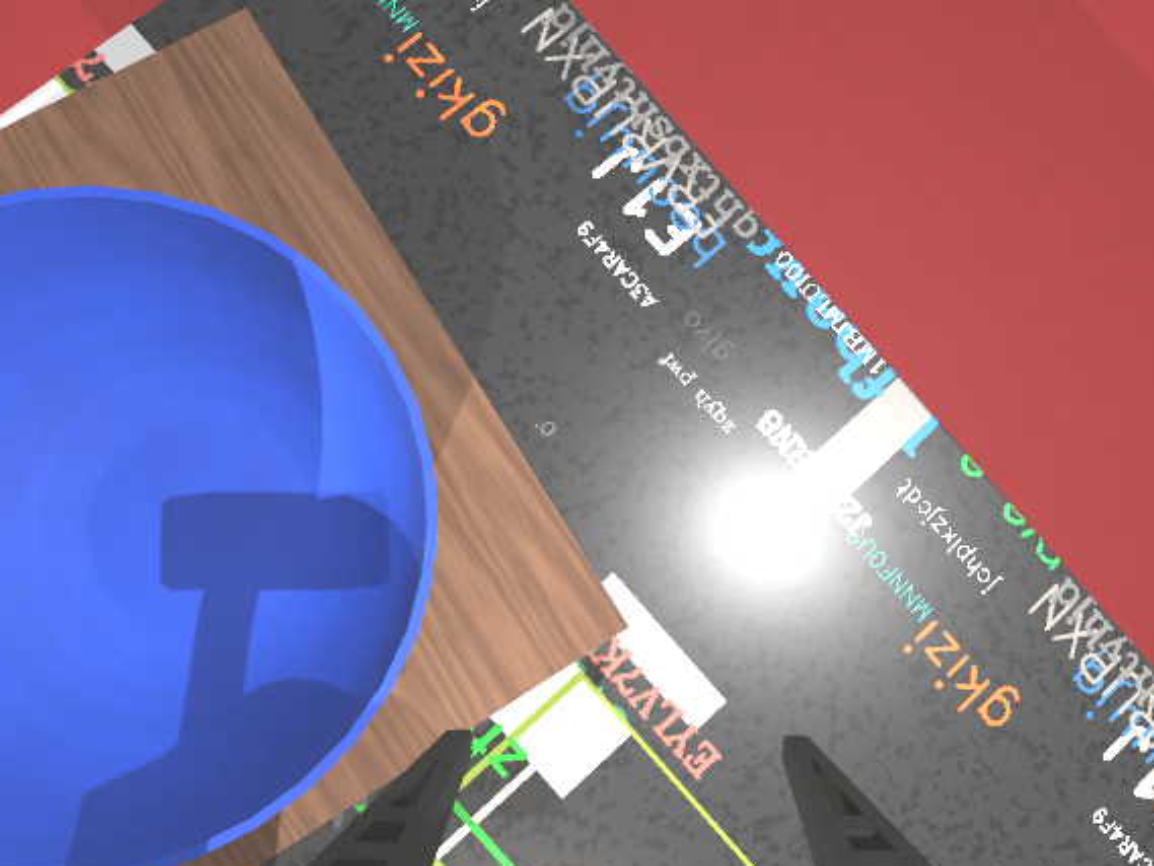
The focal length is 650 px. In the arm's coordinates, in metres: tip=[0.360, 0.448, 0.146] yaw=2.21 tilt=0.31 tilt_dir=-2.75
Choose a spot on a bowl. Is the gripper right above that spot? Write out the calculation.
Bowl: at (179, 530)
Going straight down, the gripper lands at: (605, 649)
Error right in the image: about -0.151 m
Error up in the image: about 0.040 m
Image right, in the arm's axes = (cos(yaw), sin(yaw)) = (cos(2.21), sin(2.21)) = (-0.597, 0.803)
Image up, in the arm's axes = (-sin(yaw), cos(yaw)) = (-0.803, -0.597)
Move = error right * image right + error up * image up = -0.151 * (-0.597, 0.803) + 0.040 * (-0.803, -0.597) = (0.058, -0.145) m
Target = tip + move = (0.360, 0.448) + (0.058, -0.145) = (0.418, 0.303) m
Length of the move = sqrt(0.058^2 + (-0.145)^2) = 0.156 m
Lined up (within 0.02 m)? 0.156 >= 0.02, so no
